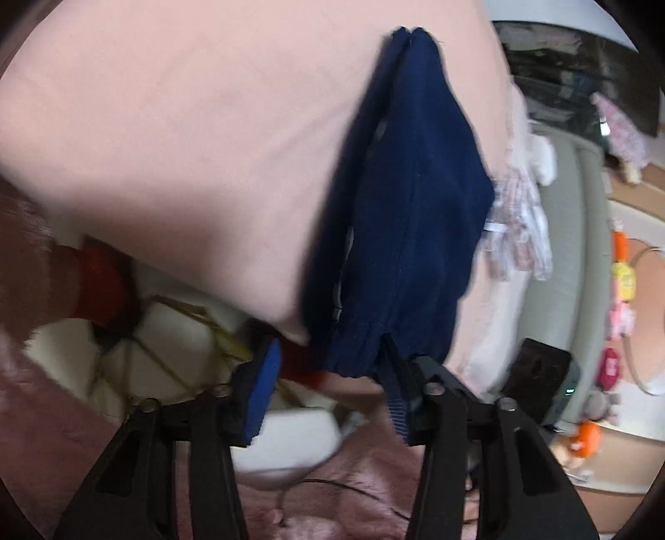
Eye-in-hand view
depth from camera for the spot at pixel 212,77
6.9 cm

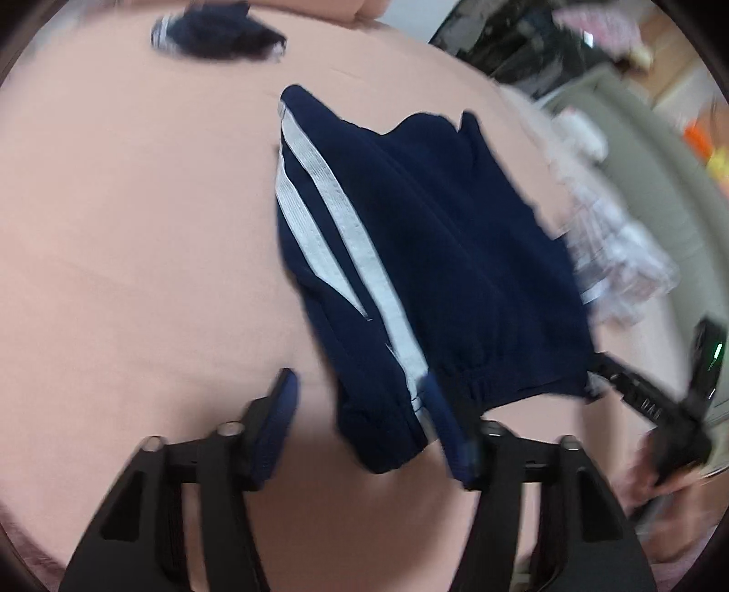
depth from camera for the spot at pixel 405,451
11.5 cm

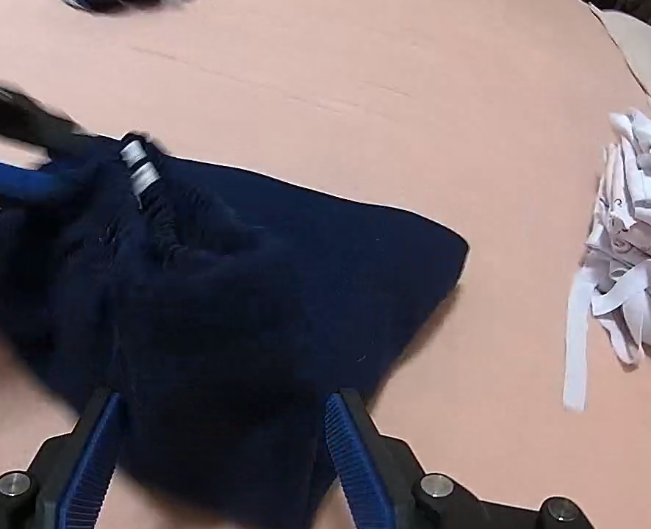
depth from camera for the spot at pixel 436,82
45.4 cm

